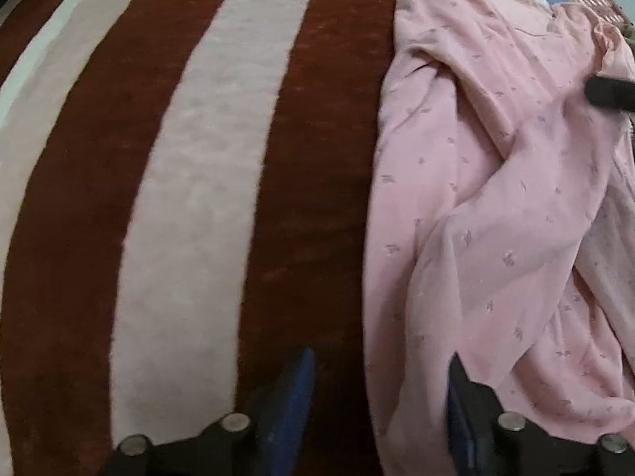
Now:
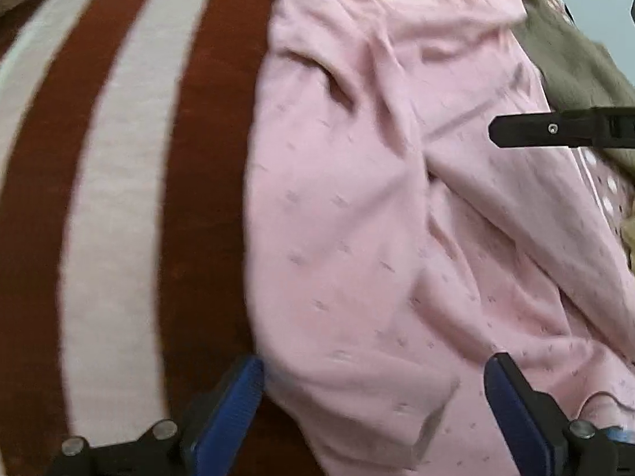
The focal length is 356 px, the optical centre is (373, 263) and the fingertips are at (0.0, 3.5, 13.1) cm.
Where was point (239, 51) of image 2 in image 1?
[356, 34]
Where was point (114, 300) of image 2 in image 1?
[187, 292]
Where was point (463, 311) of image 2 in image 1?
[549, 365]
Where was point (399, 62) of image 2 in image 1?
[523, 90]
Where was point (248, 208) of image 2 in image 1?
[372, 222]
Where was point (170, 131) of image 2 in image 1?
[274, 105]
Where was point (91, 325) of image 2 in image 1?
[153, 317]
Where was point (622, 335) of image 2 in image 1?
out of view
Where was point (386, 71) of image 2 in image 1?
[516, 98]
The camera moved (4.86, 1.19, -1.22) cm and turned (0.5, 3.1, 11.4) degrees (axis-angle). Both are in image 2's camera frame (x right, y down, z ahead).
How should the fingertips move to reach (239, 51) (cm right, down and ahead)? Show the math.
Same point in image 1: (356, 34)
Lens distortion: too large to triangulate
Estimated depth ≈ 21.6 cm
Right of the camera ≈ -10.0 cm
Down from the camera ≈ -15.8 cm
From the fingertips = (right, down, depth) - fingertips = (-10.0, -15.8, 21.6) - (0.0, 3.5, 13.1) = (-10.0, -19.3, 8.5) cm
Would closing now pinch that exact spot? no
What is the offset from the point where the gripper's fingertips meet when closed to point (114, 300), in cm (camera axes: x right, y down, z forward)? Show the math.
Same point in image 1: (187, 292)
Lens distortion: too large to triangulate
Estimated depth ≈ 14.4 cm
Right of the camera ≈ -13.1 cm
Down from the camera ≈ 1.9 cm
From the fingertips = (right, down, depth) - fingertips = (-13.1, 1.9, 14.4) - (0.0, 3.5, 13.1) = (-13.1, -1.6, 1.3) cm
Would closing now pinch that exact spot? no
